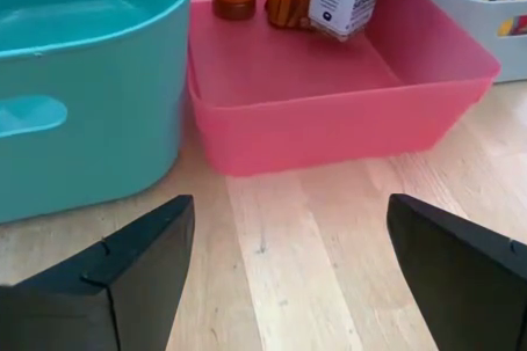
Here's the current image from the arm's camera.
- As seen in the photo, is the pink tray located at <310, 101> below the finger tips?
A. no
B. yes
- A.
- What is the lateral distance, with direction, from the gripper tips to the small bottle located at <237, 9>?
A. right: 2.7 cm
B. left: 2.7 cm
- B.
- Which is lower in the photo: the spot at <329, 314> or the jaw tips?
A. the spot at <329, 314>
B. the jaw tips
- A.
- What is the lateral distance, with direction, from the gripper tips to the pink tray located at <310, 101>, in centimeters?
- right: 1.8 cm
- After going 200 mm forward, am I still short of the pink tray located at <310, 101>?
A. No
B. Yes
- A.
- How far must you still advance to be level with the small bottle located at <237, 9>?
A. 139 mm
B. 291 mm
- B.
